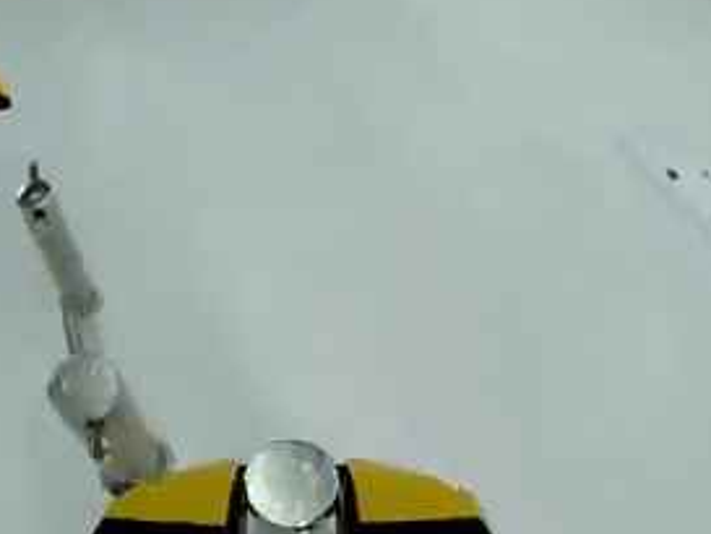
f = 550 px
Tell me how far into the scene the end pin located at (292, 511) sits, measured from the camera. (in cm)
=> About 10.5 centimeters.
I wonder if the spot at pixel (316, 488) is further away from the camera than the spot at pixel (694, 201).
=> No.
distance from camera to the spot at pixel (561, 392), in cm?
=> About 20.7 centimeters.
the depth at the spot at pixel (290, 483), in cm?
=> About 11.0 centimeters.
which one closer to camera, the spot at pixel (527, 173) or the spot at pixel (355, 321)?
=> The spot at pixel (355, 321).
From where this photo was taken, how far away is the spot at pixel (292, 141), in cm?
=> About 28.7 centimeters.
